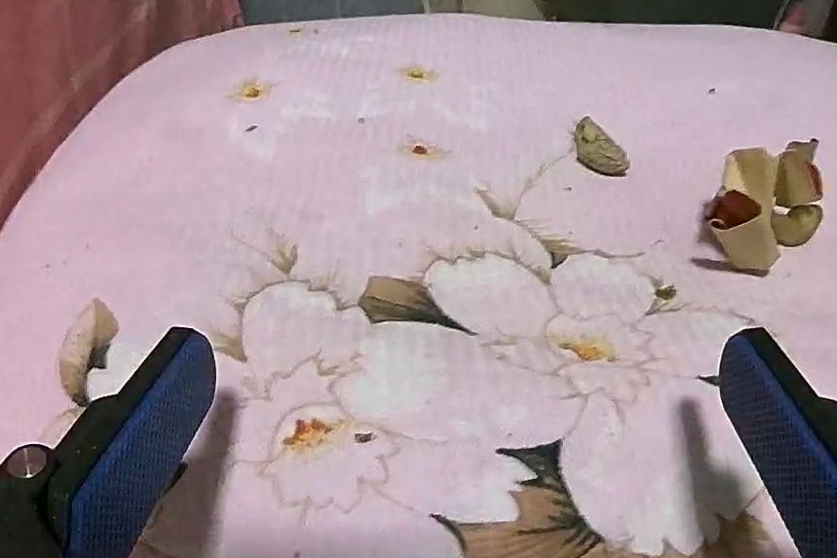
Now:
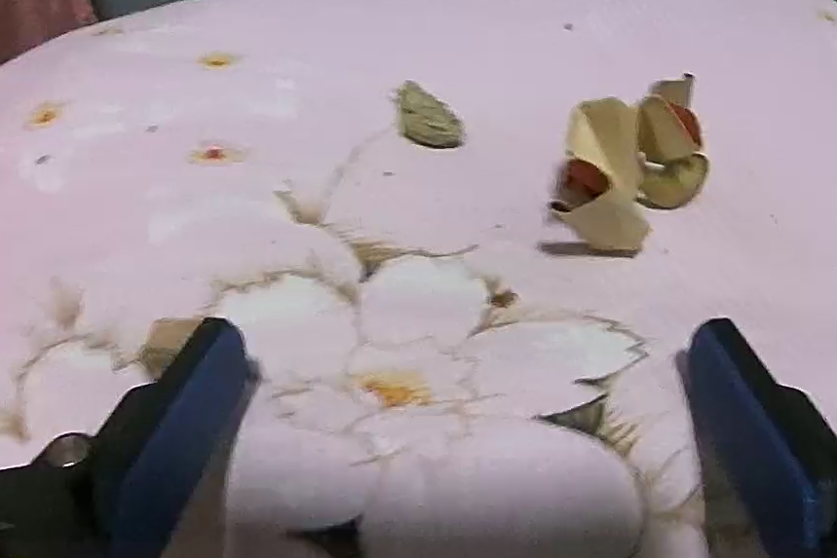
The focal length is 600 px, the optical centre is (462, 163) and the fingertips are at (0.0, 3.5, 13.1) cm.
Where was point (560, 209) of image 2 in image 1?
[718, 227]
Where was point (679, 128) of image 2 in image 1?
[807, 179]
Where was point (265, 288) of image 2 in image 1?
[471, 262]
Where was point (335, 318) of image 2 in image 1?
[534, 293]
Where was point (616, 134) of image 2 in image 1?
[760, 177]
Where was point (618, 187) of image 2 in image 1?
[763, 215]
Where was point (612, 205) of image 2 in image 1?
[759, 228]
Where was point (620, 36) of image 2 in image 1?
[754, 104]
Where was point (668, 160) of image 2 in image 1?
[794, 205]
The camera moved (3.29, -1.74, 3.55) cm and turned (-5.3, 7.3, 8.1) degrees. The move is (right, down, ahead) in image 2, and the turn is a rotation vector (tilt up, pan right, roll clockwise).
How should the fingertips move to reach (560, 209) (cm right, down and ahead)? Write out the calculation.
In image 1: (718, 227)
Lens distortion: too large to triangulate
Depth ≈ 14.7 cm
Right of the camera = (x − centre x) × depth / focal length = (560 − 462) × 14.7 / 600 = 2.4 cm
Down from the camera = (y − centre y) × depth / focal length = (209 − 163) × 14.7 / 600 = 1.1 cm
From the fingertips = (right, down, depth) − fingertips = (2.4, 1.1, 14.7) − (0.0, 3.5, 13.1) = (2.4, -2.4, 1.6) cm
Between the fingers? no
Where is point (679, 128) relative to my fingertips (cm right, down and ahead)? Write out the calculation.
In image 1: (807, 179)
Lens distortion: large, but it mostly cancels out here
With the camera's turn undone = (807, 179) rotated by (5.3, -7.3, -8.1) degrees = (709, 83)
Shift in y = 83 − 128 = -45 px
Pixels from centre = 83 − 163 = -80 px
Depth = (focal length × move down − pixels from centre × move ahead) / shift = (600 × (-1.74) − (-80) × 3.55) / (-45) = (-1044 − (-284)) / (-45) = -760 / (-45) = 16.9 cm
Right of the camera ≈ 6.4 cm
Down from the camera ≈ -1.1 cm
From the fingertips = (right, down, depth) − fingertips = (6.4, -1.1, 16.9) − (0.0, 3.5, 13.1) = (6.4, -4.6, 3.8) cm
Between the fingers? no
